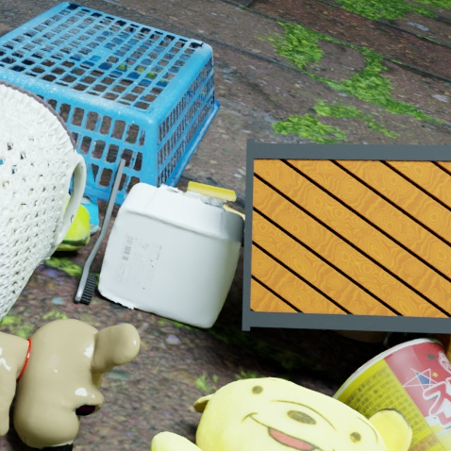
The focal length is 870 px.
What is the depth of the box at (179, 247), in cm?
74.2
